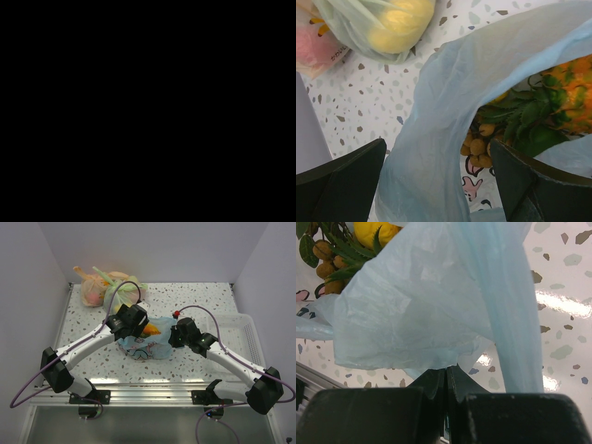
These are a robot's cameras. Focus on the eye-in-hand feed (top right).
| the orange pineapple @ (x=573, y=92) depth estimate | 0.183 metres |
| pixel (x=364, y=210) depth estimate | 0.108 metres |
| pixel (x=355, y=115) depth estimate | 0.434 metres |
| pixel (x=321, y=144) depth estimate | 0.511 metres |
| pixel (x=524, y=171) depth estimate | 0.085 metres |
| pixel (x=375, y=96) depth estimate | 0.404 metres |
